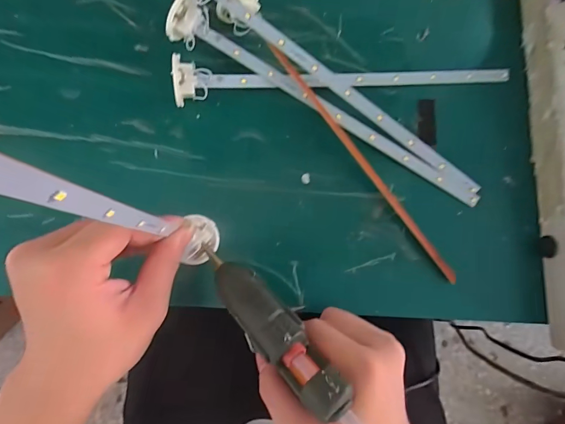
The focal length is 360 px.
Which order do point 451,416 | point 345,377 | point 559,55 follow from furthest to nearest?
point 451,416 > point 559,55 > point 345,377

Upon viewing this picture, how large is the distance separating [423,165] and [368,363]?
17.4 cm

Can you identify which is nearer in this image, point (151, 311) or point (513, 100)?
point (151, 311)

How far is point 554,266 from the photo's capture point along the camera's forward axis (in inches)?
11.40

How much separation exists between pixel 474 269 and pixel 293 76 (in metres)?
0.228

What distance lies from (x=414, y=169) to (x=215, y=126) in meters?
0.173

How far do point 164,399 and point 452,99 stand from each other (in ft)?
1.326

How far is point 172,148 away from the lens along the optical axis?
306mm

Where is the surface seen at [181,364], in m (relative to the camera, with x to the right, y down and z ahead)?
(-0.106, 0.159, 0.377)

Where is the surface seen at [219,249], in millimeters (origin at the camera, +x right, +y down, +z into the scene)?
(-51, 31, 292)

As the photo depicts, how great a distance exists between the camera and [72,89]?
310mm

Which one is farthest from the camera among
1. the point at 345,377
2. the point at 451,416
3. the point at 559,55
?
the point at 451,416

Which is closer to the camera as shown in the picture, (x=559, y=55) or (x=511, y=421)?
(x=559, y=55)

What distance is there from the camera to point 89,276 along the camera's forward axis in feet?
0.593

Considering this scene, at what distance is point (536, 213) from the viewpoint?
30.7 cm

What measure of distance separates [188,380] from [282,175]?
9.34 inches

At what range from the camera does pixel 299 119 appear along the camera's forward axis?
306mm

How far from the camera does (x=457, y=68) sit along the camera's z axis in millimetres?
324

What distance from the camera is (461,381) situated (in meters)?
1.010

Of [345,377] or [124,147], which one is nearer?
[345,377]

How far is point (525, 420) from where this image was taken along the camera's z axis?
1002 mm

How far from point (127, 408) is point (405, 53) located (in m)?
0.455

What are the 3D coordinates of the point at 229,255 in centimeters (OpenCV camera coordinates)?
(-4.3, 3.5, 29.0)
